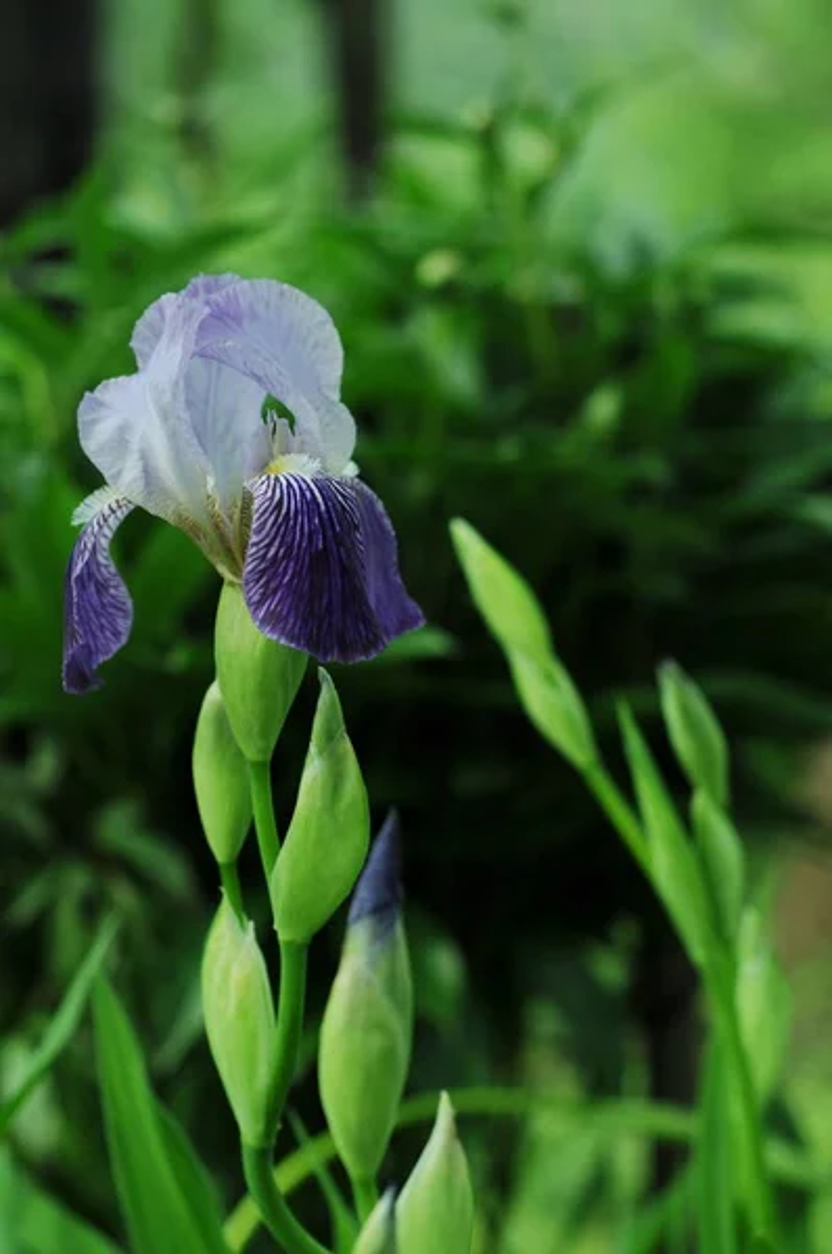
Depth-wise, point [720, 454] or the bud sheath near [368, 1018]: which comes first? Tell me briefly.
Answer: Going with the bud sheath near [368, 1018].
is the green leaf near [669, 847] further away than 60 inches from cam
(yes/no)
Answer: No
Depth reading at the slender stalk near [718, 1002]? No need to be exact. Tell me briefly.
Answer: 25 inches or so.
